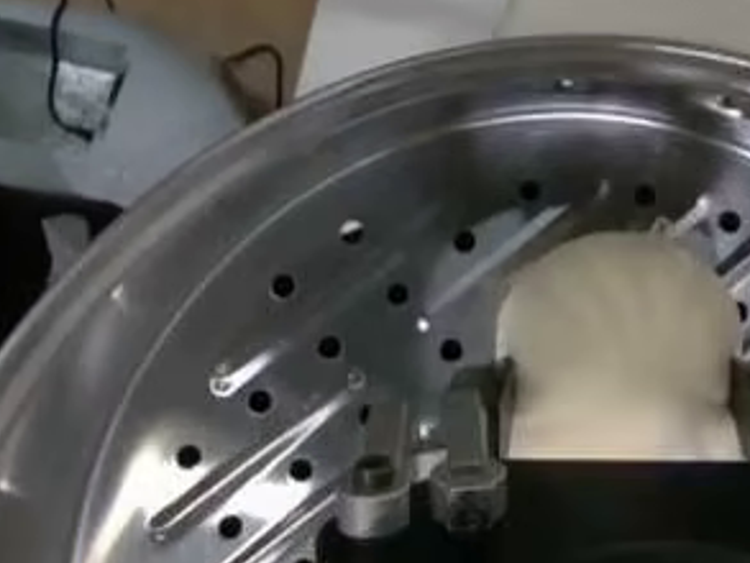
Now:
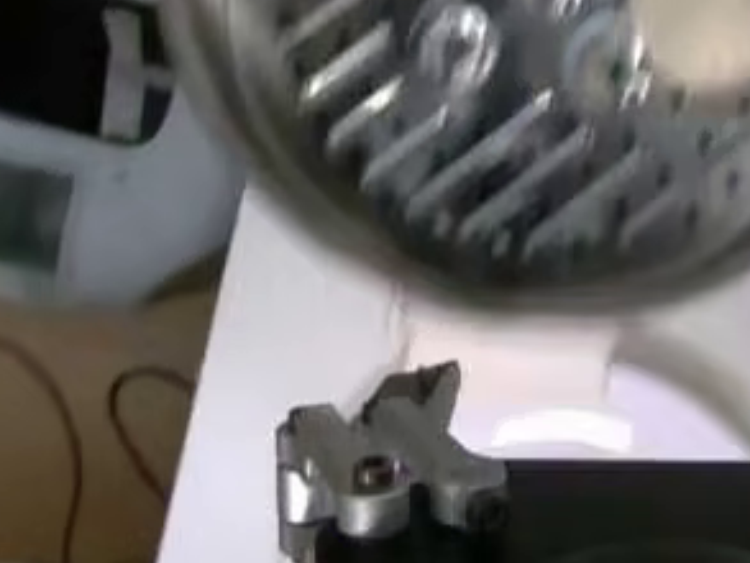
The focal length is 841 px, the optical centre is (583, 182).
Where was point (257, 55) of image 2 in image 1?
out of view
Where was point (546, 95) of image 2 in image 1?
out of view
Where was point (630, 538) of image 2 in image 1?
on the gripper
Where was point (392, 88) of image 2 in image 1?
out of view
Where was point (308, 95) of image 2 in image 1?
out of view
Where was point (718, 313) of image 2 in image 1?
out of view
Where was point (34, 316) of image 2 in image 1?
out of view
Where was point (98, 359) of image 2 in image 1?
out of view
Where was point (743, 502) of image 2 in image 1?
on the gripper
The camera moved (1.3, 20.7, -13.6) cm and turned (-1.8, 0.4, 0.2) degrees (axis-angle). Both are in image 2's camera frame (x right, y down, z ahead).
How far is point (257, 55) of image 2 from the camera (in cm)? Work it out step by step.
Match in image 1: out of view, so can't triangulate
Depth by eye ~ 36.6 cm
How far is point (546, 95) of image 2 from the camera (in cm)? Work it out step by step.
Match in image 1: out of view, so can't triangulate
Depth by eye ~ 38.3 cm
